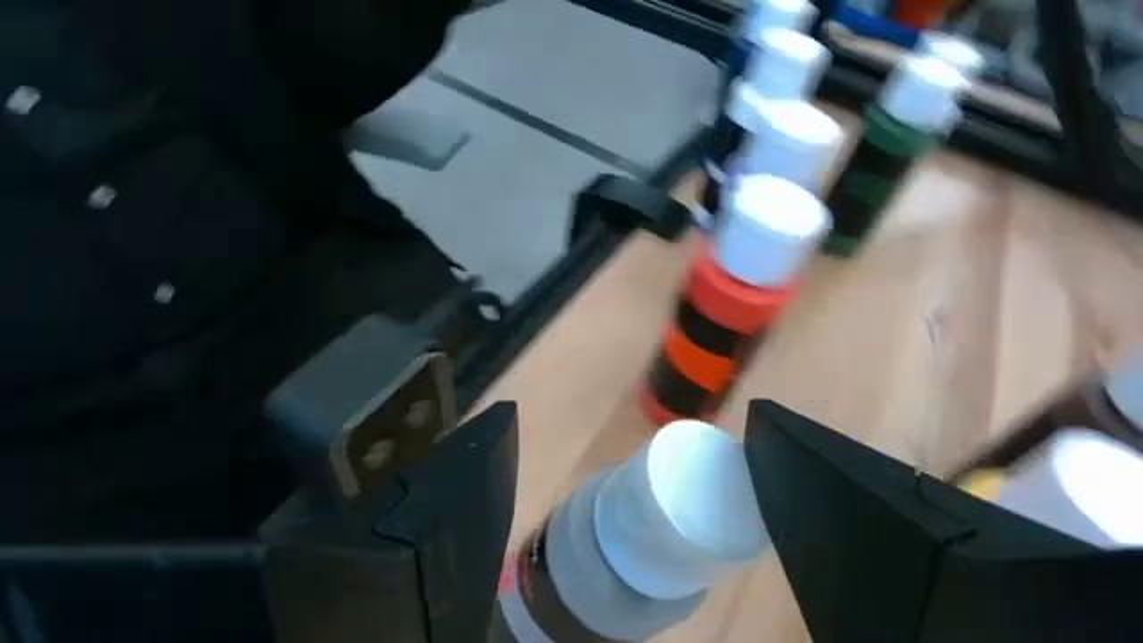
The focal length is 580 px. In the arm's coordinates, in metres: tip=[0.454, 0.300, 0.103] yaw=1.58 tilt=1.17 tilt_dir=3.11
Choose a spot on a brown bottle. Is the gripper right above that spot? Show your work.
Brown bottle: pixel (1101, 404)
Spot straight below the gripper: (577, 608)
Gap right in the picture ≈ 0.138 m
Gap up in the picture ≈ 0.034 m
Picture right, in the arm's axes = (cos(yaw), sin(yaw)) = (cos(1.58), sin(1.58)) = (-0.009, 1.000)
Picture up, in the arm's axes = (-sin(yaw), cos(yaw)) = (-1.000, -0.009)
Move = gap right · picture right + gap up · picture up = 0.138 · (-0.009, 1.000) + 0.034 · (-1.000, -0.009) = (-0.035, 0.138) m
Target = tip + move = (0.454, 0.300) + (-0.035, 0.138) = (0.419, 0.438) m
Length of the move = √((-0.035)² + 0.138²) = 0.142 m
Lined up (within 0.02 m)? 0.142 ≥ 0.02, so no
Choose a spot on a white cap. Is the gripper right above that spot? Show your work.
White cap: pixel (775, 222)
Spot straight below the gripper: (577, 608)
Gap right in the picture ≈ 0.043 m
Gap up in the picture ≈ 0.065 m
Picture right, in the arm's axes = (cos(yaw), sin(yaw)) = (cos(1.58), sin(1.58)) = (-0.009, 1.000)
Picture up, in the arm's axes = (-sin(yaw), cos(yaw)) = (-1.000, -0.009)
Move = gap right · picture right + gap up · picture up = 0.043 · (-0.009, 1.000) + 0.065 · (-1.000, -0.009) = (-0.065, 0.042) m
Target = tip + move = (0.454, 0.300) + (-0.065, 0.042) = (0.389, 0.342) m
Length of the move = √((-0.065)² + 0.042²) = 0.077 m
Lined up (within 0.02 m)? 0.077 ≥ 0.02, so no
